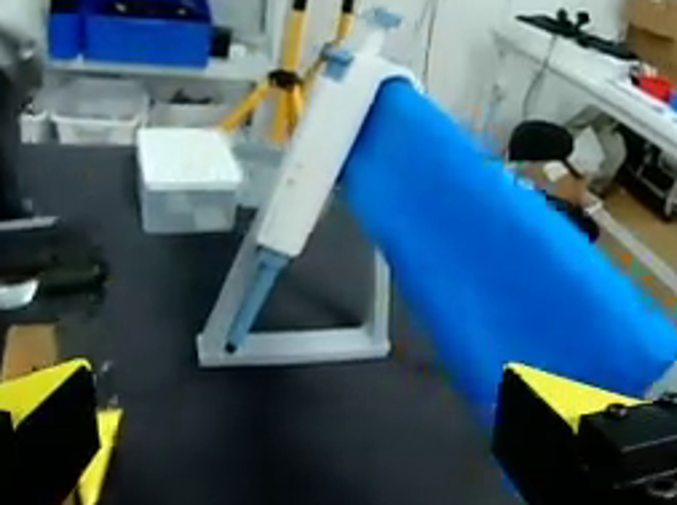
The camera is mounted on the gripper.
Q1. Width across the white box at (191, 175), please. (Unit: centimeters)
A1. 10.5 centimetres

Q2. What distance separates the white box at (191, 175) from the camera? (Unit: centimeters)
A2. 58.2 centimetres

